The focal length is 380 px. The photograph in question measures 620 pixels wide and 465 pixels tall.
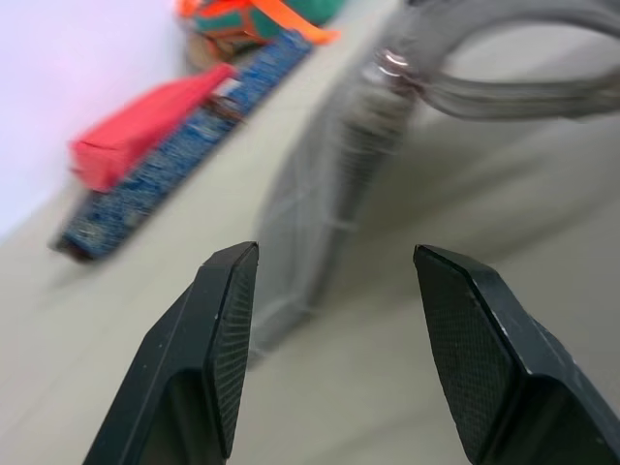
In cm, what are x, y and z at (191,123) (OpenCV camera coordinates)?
(-12.1, -11.6, 39.7)

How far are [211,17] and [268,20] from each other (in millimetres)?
113

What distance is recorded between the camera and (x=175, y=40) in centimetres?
67.3

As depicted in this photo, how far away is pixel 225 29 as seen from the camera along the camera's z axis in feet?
2.036

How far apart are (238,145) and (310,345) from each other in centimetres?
26.6

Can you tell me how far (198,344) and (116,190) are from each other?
1.075 feet

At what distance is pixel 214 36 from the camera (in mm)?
647

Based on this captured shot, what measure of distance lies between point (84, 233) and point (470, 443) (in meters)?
0.332

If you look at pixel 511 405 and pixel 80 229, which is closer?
pixel 511 405

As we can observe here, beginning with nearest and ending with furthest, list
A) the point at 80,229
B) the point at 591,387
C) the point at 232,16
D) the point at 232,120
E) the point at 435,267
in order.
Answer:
the point at 591,387 < the point at 435,267 < the point at 80,229 < the point at 232,120 < the point at 232,16

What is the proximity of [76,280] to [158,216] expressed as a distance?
8.7cm

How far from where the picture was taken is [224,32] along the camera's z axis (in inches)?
24.67

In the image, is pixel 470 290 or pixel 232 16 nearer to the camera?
pixel 470 290

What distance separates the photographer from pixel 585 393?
0.183ft

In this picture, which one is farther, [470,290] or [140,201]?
[140,201]

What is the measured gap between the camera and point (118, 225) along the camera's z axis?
331 mm

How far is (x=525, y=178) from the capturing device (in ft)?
0.572

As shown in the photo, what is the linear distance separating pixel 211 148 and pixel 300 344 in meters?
0.284

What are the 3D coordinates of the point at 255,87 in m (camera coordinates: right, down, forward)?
(-0.060, -0.170, 0.440)

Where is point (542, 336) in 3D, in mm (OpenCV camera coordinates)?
(39, 17, 62)

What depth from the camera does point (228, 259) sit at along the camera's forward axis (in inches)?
3.20

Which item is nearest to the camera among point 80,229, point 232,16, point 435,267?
point 435,267

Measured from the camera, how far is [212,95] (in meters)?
0.423
